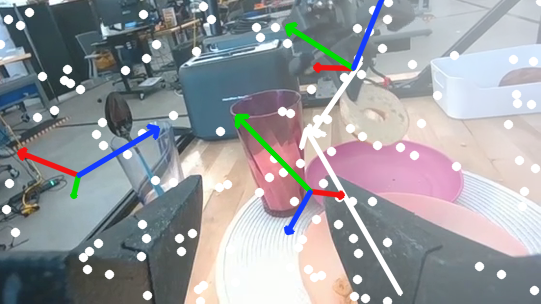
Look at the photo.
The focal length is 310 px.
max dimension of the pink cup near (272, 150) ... 17 centimeters
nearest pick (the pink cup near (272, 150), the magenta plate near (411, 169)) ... the pink cup
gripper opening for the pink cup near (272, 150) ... 7 centimeters
